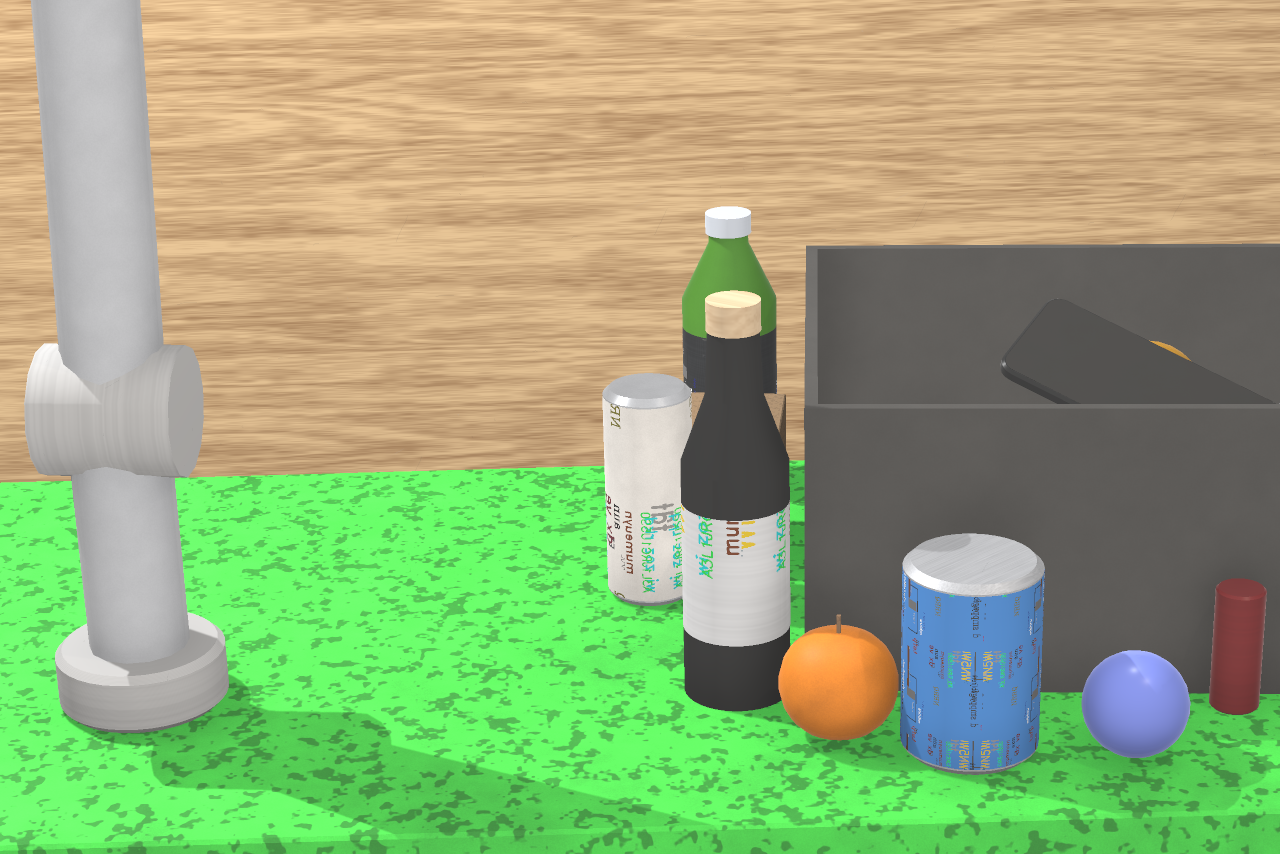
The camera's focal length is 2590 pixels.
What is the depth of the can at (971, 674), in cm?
136.0
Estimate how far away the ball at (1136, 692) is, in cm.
135.6
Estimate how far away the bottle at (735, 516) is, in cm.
145.9
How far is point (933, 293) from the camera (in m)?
1.679
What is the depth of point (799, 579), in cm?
160.3
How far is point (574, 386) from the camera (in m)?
2.087
